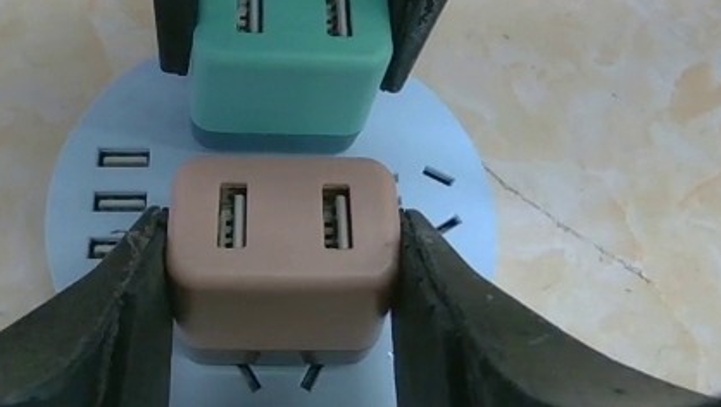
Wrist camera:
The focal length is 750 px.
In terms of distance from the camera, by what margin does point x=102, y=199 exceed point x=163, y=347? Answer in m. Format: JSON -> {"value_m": 0.055}
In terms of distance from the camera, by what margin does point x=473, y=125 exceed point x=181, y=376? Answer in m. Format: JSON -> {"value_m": 0.072}
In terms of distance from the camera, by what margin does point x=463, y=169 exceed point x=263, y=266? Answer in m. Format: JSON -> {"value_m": 0.066}
